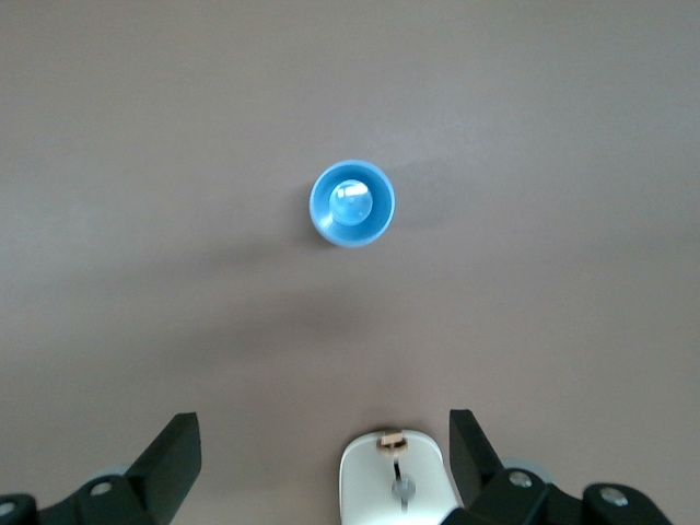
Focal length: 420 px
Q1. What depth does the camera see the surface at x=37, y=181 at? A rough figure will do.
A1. ~51 centimeters

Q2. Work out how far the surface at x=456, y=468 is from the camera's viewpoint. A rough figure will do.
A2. ~14 centimeters

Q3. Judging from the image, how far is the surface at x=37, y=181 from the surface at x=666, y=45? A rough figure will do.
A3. ~77 centimeters

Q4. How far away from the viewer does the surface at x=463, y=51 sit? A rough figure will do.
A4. ~49 centimeters

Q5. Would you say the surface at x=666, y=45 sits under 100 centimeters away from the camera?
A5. yes

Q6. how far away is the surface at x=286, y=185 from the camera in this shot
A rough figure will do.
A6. ~51 centimeters

